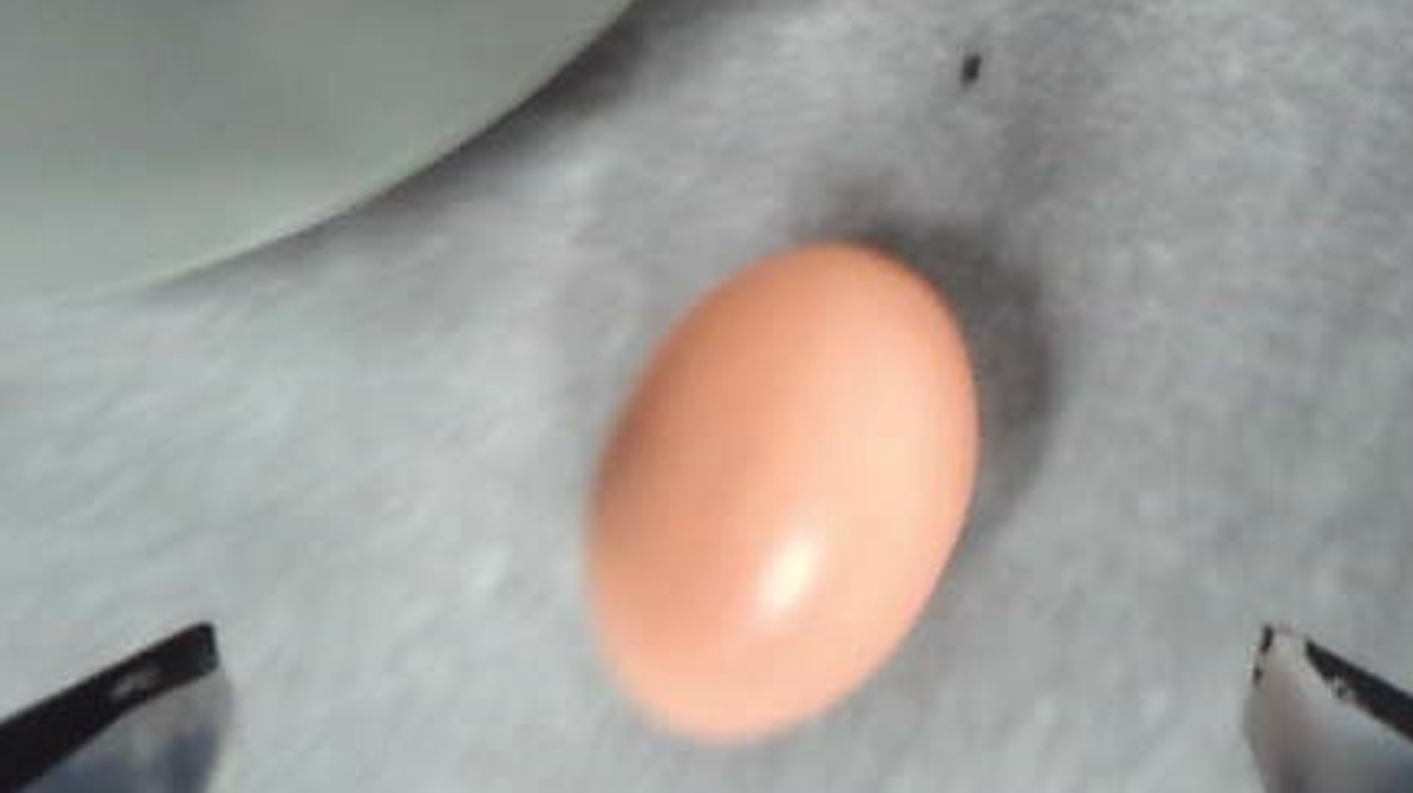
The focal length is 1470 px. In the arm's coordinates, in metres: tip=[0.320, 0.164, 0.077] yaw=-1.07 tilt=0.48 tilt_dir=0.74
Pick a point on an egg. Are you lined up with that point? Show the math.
Egg: pixel (781, 491)
Going straight down, the gripper lands at: (776, 639)
Gap right in the image ≈ 0.001 m
Gap up in the image ≈ 0.017 m
Image right, in the arm's axes = (cos(yaw), sin(yaw)) = (cos(-1.07), sin(-1.07)) = (0.480, -0.877)
Image up, in the arm's axes = (-sin(yaw), cos(yaw)) = (0.877, 0.480)
Move = gap right × image right + gap up × image up = 0.001 × (0.480, -0.877) + 0.017 × (0.877, 0.480) = (0.015, 0.007) m
New position = tip + move = (0.320, 0.164) + (0.015, 0.007) = (0.335, 0.171) m
Length of the move = √(0.015² + 0.007²) = 0.017 m
Lined up (within 0.02 m)? 0.017 < 0.02, so yes
